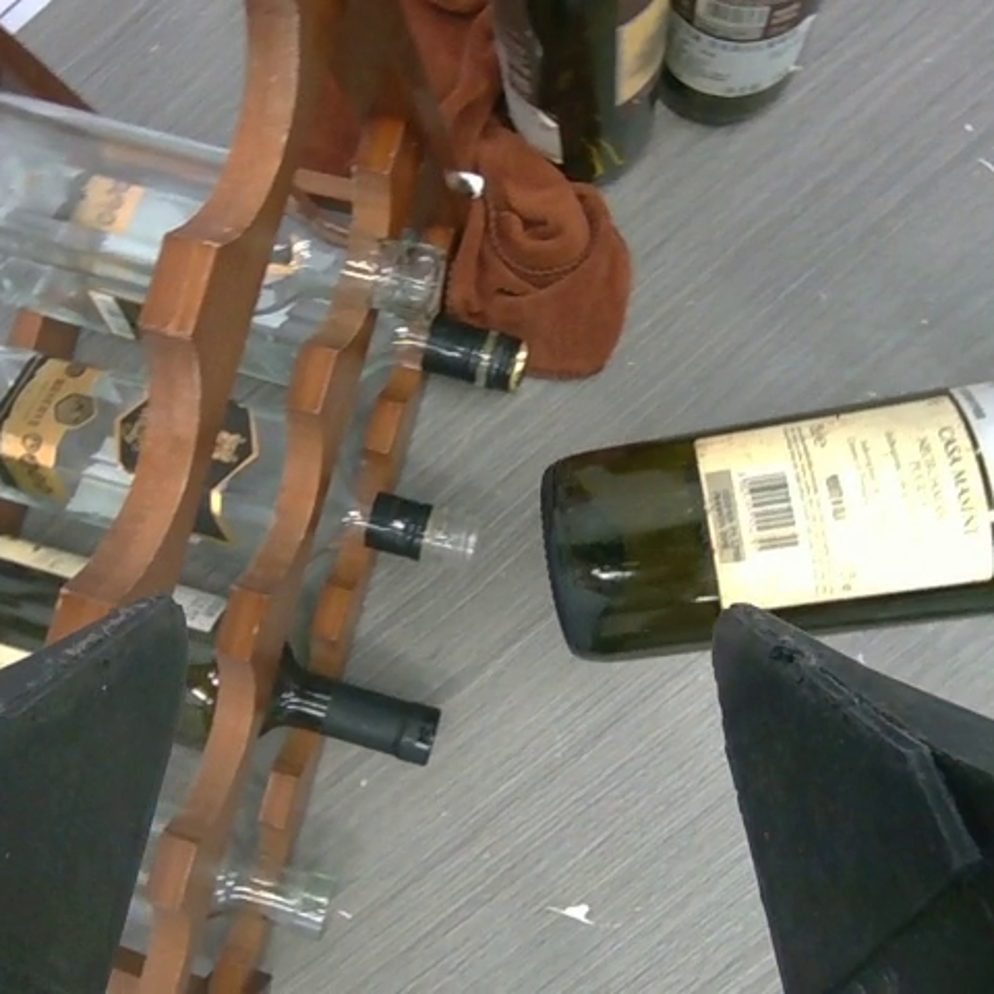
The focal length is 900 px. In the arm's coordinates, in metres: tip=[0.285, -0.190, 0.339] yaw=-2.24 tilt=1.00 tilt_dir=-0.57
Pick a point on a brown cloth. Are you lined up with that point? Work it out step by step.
Brown cloth: at (543, 259)
Where the gripper would land if it went straight down: (550, 613)
Error right in the picture ~ 0.001 m
Error up in the picture ~ 0.175 m
Picture right, in the arm's axes = (cos(yaw), sin(yaw)) = (cos(-2.24), sin(-2.24)) = (-0.620, -0.784)
Picture up, in the arm's axes = (-sin(yaw), cos(yaw)) = (0.784, -0.620)
Move = error right * picture right + error up * picture up = 0.001 * (-0.620, -0.784) + 0.175 * (0.784, -0.620) = (0.137, -0.109) m
New position = tip + move = (0.285, -0.190) + (0.137, -0.109) = (0.422, -0.299) m
Length of the move = sqrt(0.137**2 + (-0.109)**2) = 0.175 m
Lined up (within 0.02 m)? 0.175 >= 0.02, so no
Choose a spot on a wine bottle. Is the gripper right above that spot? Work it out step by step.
Wine bottle: at (38, 419)
Where the gripper would land if it went straight down: (550, 613)
Error right in the picture ~ -0.238 m
Error up in the picture ~ 0.091 m
Picture right, in the arm's axes = (cos(yaw), sin(yaw)) = (cos(-2.24), sin(-2.24)) = (-0.620, -0.784)
Picture up, in the arm's axes = (-sin(yaw), cos(yaw)) = (0.784, -0.620)
Move = error right * picture right + error up * picture up = -0.238 * (-0.620, -0.784) + 0.091 * (0.784, -0.620) = (0.219, 0.130) m
New position = tip + move = (0.285, -0.190) + (0.219, 0.130) = (0.504, -0.060) m
Length of the move = sqrt(0.219**2 + 0.130**2) = 0.255 m
Lined up (within 0.02 m)? 0.255 >= 0.02, so no
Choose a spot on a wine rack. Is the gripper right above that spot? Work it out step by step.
Wine rack: at (324, 42)
Where the gripper would land if it went straight down: (550, 613)
Error right in the picture ~ -0.052 m
Error up in the picture ~ 0.168 m
Picture right, in the arm's axes = (cos(yaw), sin(yaw)) = (cos(-2.24), sin(-2.24)) = (-0.620, -0.784)
Picture up, in the arm's axes = (-sin(yaw), cos(yaw)) = (0.784, -0.620)
Move = error right * picture right + error up * picture up = -0.052 * (-0.620, -0.784) + 0.168 * (0.784, -0.620) = (0.164, -0.063) m
New position = tip + move = (0.285, -0.190) + (0.164, -0.063) = (0.449, -0.253) m
Length of the move = sqrt(0.164**2 + (-0.063)**2) = 0.176 m
Lined up (within 0.02 m)? 0.176 >= 0.02, so no
